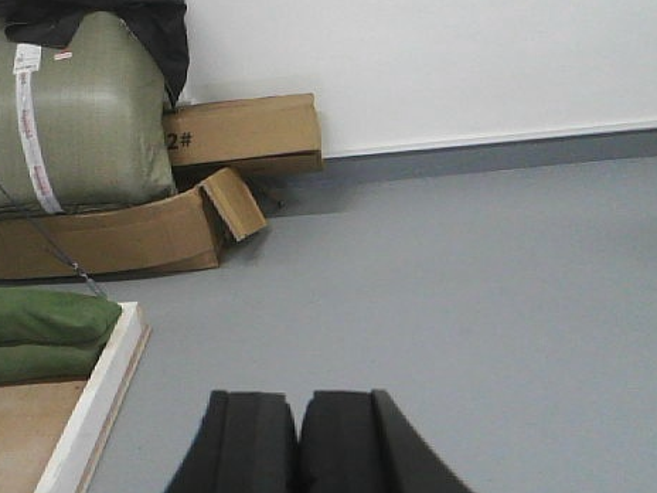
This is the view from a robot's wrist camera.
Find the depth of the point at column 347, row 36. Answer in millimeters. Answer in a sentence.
Seen from the camera, the point at column 347, row 36 lies at a depth of 2289 millimeters.
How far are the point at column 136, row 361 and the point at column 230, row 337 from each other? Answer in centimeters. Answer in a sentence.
Measured in 3D, the distance from the point at column 136, row 361 to the point at column 230, row 337 is 23.2 centimeters.
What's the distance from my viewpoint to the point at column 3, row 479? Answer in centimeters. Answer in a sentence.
From the lens, the point at column 3, row 479 is about 134.9 centimeters away.
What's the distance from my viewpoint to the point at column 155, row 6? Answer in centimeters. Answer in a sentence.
The camera sees the point at column 155, row 6 at a depth of 204.0 centimeters.
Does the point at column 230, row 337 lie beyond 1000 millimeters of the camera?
yes
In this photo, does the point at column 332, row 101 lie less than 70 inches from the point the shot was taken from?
no
